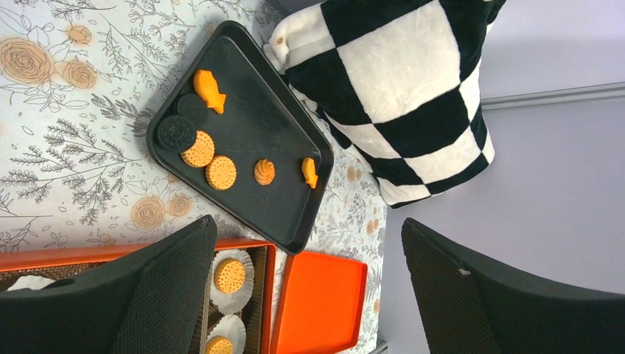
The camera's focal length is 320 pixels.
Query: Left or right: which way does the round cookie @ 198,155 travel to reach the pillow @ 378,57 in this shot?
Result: right
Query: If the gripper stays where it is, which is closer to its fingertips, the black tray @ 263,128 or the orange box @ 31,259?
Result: orange box
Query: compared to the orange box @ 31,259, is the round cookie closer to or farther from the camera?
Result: farther
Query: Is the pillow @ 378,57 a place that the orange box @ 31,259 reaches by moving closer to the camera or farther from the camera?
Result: farther
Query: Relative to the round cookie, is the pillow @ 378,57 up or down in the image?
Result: up
